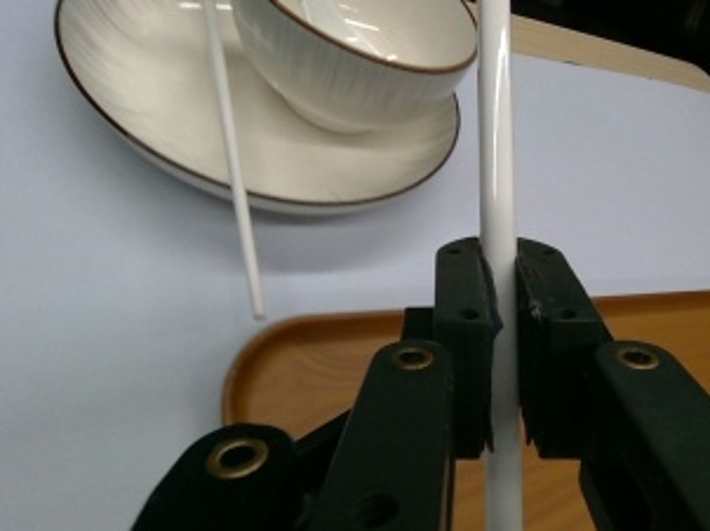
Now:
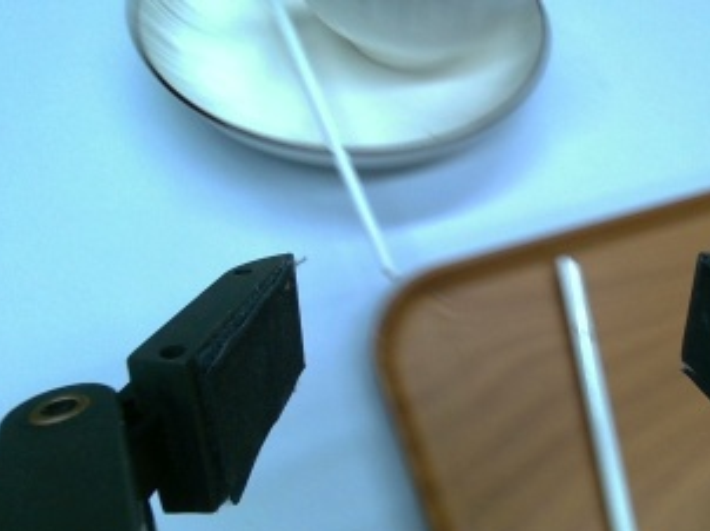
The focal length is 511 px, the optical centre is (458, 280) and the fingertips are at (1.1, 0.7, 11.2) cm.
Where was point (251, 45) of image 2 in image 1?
[179, 66]
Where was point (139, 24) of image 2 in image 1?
[62, 18]
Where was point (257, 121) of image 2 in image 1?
[167, 142]
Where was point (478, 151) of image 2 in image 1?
[372, 219]
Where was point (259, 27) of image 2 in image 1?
[191, 49]
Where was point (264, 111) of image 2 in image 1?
[176, 134]
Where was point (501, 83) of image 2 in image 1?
[408, 163]
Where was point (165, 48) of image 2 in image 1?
[88, 46]
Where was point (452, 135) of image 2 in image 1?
[350, 200]
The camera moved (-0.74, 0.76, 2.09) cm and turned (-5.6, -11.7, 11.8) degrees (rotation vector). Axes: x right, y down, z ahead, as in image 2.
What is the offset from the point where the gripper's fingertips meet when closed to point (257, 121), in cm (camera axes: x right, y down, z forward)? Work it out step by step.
In image 1: (167, 142)
Lens distortion: small
Without the rotation = (167, 142) rotated by (5.6, 11.7, -11.8) degrees = (262, 151)
Shift in y = 151 - 121 = 30 px
Pixels from centre = 151 - 280 = -129 px
Depth = (focal length · move down - pixels from centre · move ahead) / shift = (511 · 0.76 - (-129) · 2.09) / 30 = (388.36 - (-269.61)) / 30 = 657.97 / 30 = 21.9 cm
Right of the camera = (x - centre x) · depth / focal length = (257 - 458) · 21.9 / 511 = -8.6 cm
Down from the camera = (y - centre y) · depth / focal length = (121 - 280) · 21.9 / 511 = -6.8 cm
Offset = (right, down, depth) - fingertips = (-8.6, -6.8, 21.9) - (1.1, 0.7, 11.2) = (-9.7, -7.5, 10.7) cm
Would closing now pinch that exact spot? no
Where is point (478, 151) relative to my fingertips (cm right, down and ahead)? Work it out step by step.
In image 1: (372, 219)
Lens distortion: small
Without the rotation = (372, 219) rotated by (5.6, 11.7, -11.8) degrees = (460, 177)
Shift in y = 177 - 151 = 26 px
Pixels from centre = 177 - 280 = -103 px
Depth = (focal length · move down - pixels from centre · move ahead) / shift = (511 · 0.76 - (-103) · 2.09) / 26 = (388.36 - (-215.27)) / 26 = 603.63 / 26 = 23.2 cm
Right of the camera = (x - centre x) · depth / focal length = (478 - 458) · 23.2 / 511 = 0.9 cm
Down from the camera = (y - centre y) · depth / focal length = (151 - 280) · 23.2 / 511 = -5.9 cm
Offset = (right, down, depth) - fingertips = (0.9, -5.9, 23.2) - (1.1, 0.7, 11.2) = (-0.2, -6.6, 12.0) cm
Would closing now pinch that exact spot? no
